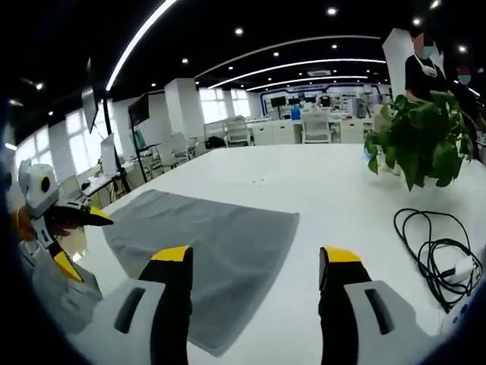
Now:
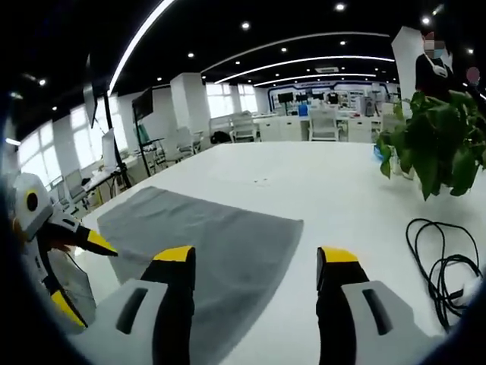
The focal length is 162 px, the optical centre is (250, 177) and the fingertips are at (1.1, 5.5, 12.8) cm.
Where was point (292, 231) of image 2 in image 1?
[289, 223]
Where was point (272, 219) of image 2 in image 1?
[271, 213]
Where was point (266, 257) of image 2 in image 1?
[267, 246]
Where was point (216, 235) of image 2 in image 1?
[221, 229]
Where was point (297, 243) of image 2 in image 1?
[294, 234]
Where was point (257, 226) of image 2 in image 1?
[257, 220]
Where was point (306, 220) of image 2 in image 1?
[301, 212]
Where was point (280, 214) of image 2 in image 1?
[277, 209]
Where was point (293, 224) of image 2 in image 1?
[290, 217]
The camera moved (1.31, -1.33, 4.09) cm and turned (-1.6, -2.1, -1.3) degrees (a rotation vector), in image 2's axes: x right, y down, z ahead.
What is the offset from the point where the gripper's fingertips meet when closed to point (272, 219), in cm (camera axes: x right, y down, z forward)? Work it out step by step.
In image 1: (271, 213)
Lens distortion: small
Corrected for the turn = (271, 213) rotated by (1.6, 2.1, 1.3) degrees = (276, 209)
Parallax in y = 209 − 219 = -10 px
Pixels from centre = 209 − 177 = 32 px
Depth = (focal length × move down − pixels from centre × move ahead) / parallax = (162 × (-1.33) − 32 × 4.09) / (-10) = (-215.46 − 130.88) / (-10) = -346.34 / (-10) = 34.6 cm
Right of the camera ≈ 4.9 cm
Down from the camera ≈ 9.2 cm
From the fingertips = (right, down, depth) − fingertips = (4.9, 9.2, 34.6) − (1.1, 5.5, 12.8) = (3.8, 3.7, 21.8) cm
Would the fingertips close on that exact spot? no
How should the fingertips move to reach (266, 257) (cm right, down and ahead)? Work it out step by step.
In image 1: (267, 246)
Lens distortion: too large to triangulate
Estimated depth ≈ 25.4 cm
Right of the camera ≈ 2.8 cm
Down from the camera ≈ 13.8 cm
From the fingertips = (right, down, depth) − fingertips = (2.8, 13.8, 25.4) − (1.1, 5.5, 12.8) = (1.7, 8.3, 12.6) cm
Would the fingertips close on that exact spot? no
